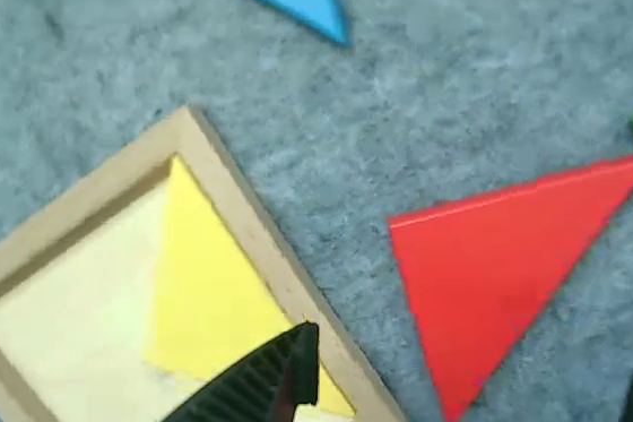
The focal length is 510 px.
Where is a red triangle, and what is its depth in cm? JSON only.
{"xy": [485, 258], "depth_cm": 13.5}
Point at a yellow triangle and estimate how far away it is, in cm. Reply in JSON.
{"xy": [216, 311], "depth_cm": 15.1}
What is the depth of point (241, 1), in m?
0.136
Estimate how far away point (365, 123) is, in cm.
14.0
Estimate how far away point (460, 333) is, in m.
0.142
